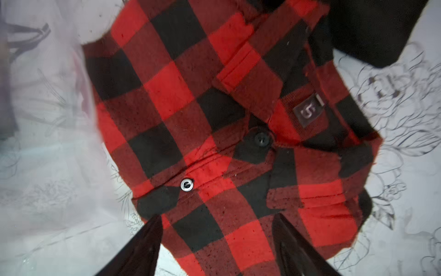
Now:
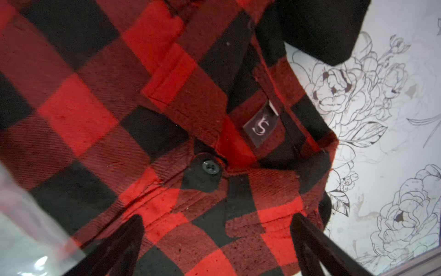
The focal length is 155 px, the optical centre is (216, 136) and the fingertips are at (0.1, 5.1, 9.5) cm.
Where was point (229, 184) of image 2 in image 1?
[276, 155]
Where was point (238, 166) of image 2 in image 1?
[285, 141]
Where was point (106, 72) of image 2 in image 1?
[193, 61]
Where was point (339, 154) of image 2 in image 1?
[383, 159]
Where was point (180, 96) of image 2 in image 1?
[244, 81]
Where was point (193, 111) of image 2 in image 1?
[253, 93]
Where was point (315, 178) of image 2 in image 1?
[356, 166]
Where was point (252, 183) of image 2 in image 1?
[296, 157]
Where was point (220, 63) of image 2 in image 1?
[279, 57]
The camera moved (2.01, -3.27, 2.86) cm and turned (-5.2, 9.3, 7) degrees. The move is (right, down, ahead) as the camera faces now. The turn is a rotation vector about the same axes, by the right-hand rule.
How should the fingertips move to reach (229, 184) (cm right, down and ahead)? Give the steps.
Same point in image 1: (276, 155)
Lens distortion: small
With the camera's turn undone = (276, 155) rotated by (5.2, -9.3, -7) degrees = (249, 135)
Parallax in y = 135 − 184 = -49 px
Pixels from centre = 135 − 136 = -1 px
Depth = (focal length × move down − pixels from centre × move ahead) ÷ parallax = (155 × (-3.27) − (-1) × 2.86) ÷ (-49) = (-506.85 − (-2.86)) ÷ (-49) = -503.99 ÷ (-49) = 10.3 cm
Right of the camera ≈ 0.8 cm
Down from the camera ≈ 3.0 cm
From the fingertips = (right, down, depth) − fingertips = (0.8, 3.0, 10.3) − (0.1, 5.1, 9.5) = (0.7, -2.1, 0.8) cm
Is that point where the fingertips would close? no
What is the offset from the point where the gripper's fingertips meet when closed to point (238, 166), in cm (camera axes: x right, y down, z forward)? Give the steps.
Same point in image 1: (285, 141)
Lens distortion: small
With the camera's turn undone = (285, 141) rotated by (5.2, -9.3, -7) degrees = (256, 121)
Parallax in y = 121 − 166 = -45 px
Pixels from centre = 121 − 136 = -15 px
Depth = (focal length × move down − pixels from centre × move ahead) ÷ parallax = (155 × (-3.27) − (-15) × 2.86) ÷ (-45) = (-506.85 − (-42.9)) ÷ (-45) = -463.95 ÷ (-45) = 10.3 cm
Right of the camera = (x − centre x) × depth ÷ focal length = (238 − 216) × 10.3 ÷ 155 = 1.5 cm
Down from the camera = (y − centre y) × depth ÷ focal length = (166 − 136) × 10.3 ÷ 155 = 2.0 cm
From the fingertips = (right, down, depth) − fingertips = (1.5, 2.0, 10.3) − (0.1, 5.1, 9.5) = (1.4, -3.1, 0.8) cm
Is that point where the fingertips would close? no
